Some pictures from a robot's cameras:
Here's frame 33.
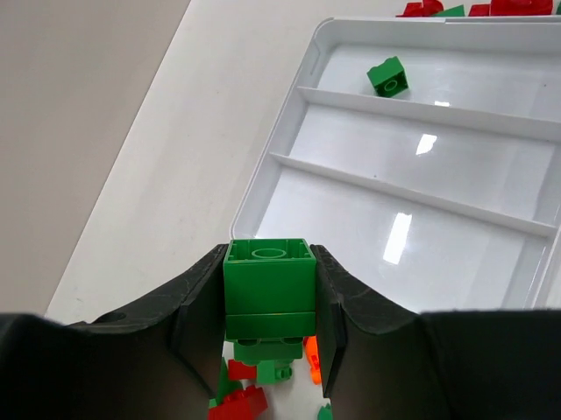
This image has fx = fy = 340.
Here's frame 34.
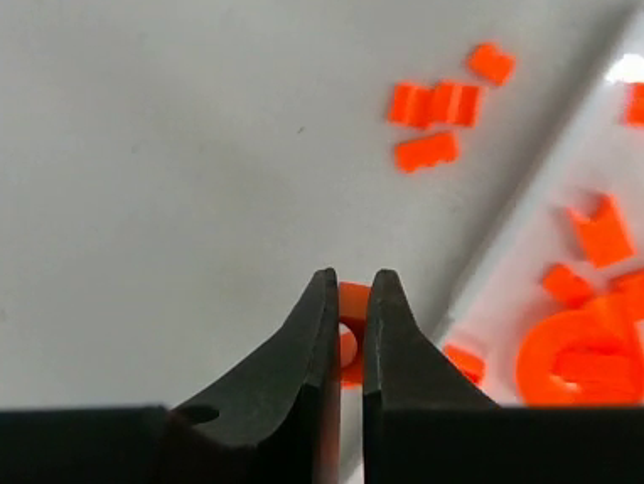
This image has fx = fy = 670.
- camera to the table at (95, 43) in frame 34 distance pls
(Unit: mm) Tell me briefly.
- About 276 mm.
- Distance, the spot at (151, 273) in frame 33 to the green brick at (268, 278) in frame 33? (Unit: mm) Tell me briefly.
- Approximately 384 mm.
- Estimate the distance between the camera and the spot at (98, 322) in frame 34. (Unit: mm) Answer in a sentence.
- That's 299 mm.
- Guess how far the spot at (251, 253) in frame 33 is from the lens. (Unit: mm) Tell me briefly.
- 141 mm, roughly.
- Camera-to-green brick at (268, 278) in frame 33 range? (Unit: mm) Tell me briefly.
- Depth: 118 mm.
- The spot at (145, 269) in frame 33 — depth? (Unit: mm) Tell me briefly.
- Looks like 464 mm.
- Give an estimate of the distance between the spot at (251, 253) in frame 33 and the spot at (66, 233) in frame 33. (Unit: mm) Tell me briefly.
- Approximately 507 mm.
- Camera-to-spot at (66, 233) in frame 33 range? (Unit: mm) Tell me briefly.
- Close to 530 mm.
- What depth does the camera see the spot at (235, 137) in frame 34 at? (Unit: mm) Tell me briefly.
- 270 mm from the camera.
